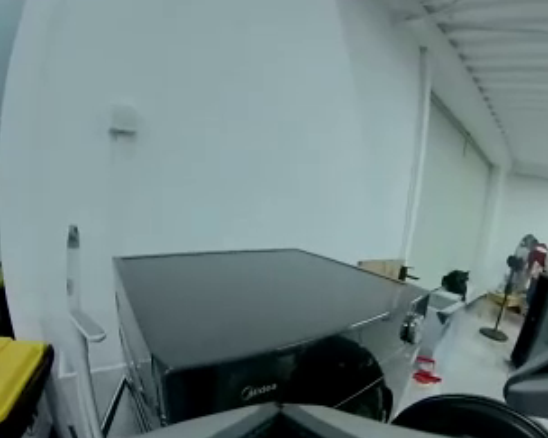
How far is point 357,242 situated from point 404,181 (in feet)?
2.334

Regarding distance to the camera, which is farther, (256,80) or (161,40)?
(256,80)

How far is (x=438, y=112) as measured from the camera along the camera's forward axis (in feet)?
8.681

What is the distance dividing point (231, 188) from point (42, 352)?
33.90 inches

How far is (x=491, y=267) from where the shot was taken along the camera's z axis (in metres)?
4.612

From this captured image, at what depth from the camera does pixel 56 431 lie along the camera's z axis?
60.6 centimetres

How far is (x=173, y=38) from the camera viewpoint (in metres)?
0.869

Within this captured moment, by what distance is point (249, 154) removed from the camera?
43.55 inches

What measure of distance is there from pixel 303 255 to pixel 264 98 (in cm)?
69.0

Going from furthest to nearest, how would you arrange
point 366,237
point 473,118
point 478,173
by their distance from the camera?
point 478,173
point 473,118
point 366,237

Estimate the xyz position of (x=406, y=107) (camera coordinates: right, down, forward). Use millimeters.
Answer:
(960, -851, 1884)

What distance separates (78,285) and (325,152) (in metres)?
1.237

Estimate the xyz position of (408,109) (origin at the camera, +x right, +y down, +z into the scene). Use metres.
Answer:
(0.986, -0.849, 1.907)

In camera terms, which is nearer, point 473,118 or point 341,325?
point 341,325

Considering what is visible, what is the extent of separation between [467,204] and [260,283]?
4.449 m

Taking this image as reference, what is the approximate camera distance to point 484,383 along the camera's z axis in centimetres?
185.4

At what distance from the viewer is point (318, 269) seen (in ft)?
2.217

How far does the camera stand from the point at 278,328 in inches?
12.69

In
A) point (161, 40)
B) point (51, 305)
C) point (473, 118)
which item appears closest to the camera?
point (51, 305)

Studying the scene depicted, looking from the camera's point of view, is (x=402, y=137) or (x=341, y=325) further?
(x=402, y=137)

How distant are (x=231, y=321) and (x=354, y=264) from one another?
4.758 feet

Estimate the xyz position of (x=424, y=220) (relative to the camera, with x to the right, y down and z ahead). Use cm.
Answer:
(157.6, -2.3, 266.8)

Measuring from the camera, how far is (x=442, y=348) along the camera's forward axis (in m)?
1.489
